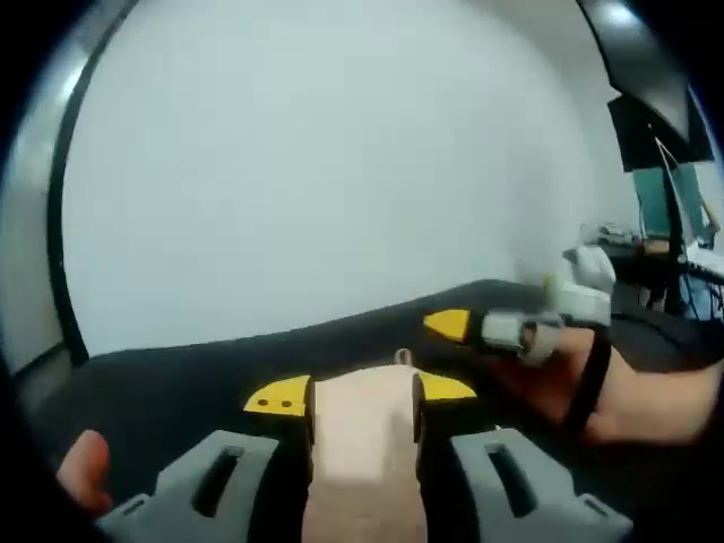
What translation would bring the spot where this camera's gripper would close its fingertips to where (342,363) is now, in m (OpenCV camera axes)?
(-0.034, 0.080, 0.205)

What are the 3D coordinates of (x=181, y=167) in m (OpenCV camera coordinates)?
(-0.404, -0.229, 0.365)

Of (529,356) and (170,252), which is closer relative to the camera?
(529,356)

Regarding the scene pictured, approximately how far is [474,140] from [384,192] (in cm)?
37.6

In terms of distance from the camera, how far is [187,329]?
0.410 meters

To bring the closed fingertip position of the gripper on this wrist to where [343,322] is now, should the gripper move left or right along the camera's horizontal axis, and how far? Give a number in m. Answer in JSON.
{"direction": "left", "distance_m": 0.049}

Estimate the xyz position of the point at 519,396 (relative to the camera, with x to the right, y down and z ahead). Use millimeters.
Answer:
(158, 128, 187)

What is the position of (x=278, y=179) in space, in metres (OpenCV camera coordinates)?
(-0.188, -0.200, 0.456)

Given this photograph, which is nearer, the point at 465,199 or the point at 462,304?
the point at 462,304

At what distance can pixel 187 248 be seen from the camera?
39.6 centimetres

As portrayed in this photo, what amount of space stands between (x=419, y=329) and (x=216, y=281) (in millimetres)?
417

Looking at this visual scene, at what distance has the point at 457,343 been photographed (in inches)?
8.55

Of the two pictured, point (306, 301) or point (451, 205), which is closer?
point (306, 301)

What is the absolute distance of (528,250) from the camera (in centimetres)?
75.5

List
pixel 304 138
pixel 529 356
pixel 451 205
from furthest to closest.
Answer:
pixel 451 205 → pixel 304 138 → pixel 529 356

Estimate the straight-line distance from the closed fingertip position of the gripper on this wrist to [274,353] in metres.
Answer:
0.311

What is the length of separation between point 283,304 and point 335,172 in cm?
31.2

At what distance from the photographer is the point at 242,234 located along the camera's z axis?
1.451ft

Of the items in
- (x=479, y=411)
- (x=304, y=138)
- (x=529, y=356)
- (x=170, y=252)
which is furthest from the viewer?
(x=304, y=138)

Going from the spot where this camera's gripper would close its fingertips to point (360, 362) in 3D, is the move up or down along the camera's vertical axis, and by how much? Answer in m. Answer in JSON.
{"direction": "down", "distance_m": 0.077}

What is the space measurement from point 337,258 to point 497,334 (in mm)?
392

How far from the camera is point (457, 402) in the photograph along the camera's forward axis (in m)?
0.080

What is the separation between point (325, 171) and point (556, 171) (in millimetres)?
1061

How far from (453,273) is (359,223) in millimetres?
301

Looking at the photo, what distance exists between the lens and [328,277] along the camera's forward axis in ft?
1.709

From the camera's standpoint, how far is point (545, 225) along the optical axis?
0.787 metres

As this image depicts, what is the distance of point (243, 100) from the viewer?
1.285 feet
